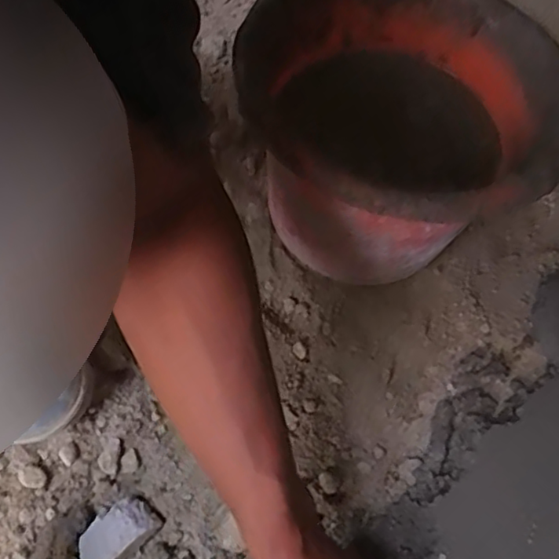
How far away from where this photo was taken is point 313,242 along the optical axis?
55.2cm

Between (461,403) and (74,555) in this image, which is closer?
(74,555)

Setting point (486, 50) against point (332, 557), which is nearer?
point (332, 557)

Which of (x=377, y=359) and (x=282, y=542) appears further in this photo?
(x=377, y=359)

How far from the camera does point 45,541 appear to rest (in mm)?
443

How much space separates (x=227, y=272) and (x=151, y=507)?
233 millimetres

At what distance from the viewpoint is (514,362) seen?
1.864 ft

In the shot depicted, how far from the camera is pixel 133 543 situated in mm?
456

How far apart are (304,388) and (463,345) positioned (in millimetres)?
156

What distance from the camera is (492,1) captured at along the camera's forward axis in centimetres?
55.6

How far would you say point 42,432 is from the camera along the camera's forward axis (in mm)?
460

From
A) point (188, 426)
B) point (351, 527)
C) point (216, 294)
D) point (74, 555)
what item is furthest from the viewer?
point (351, 527)

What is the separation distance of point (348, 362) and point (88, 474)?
0.241 metres

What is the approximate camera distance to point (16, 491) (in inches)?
18.15

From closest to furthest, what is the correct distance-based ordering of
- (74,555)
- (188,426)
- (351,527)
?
(188,426) < (74,555) < (351,527)

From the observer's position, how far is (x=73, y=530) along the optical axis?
441 mm

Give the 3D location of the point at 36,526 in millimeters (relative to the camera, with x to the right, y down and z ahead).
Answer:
(-178, 181, 454)

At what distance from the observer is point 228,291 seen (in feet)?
1.127

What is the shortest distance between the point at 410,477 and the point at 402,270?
18.1cm

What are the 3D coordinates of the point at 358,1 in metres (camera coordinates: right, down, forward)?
(0.073, -0.258, 0.562)

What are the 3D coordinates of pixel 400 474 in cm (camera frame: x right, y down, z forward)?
(9.8, 15.8, 50.3)

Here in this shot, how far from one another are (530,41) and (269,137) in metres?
0.269
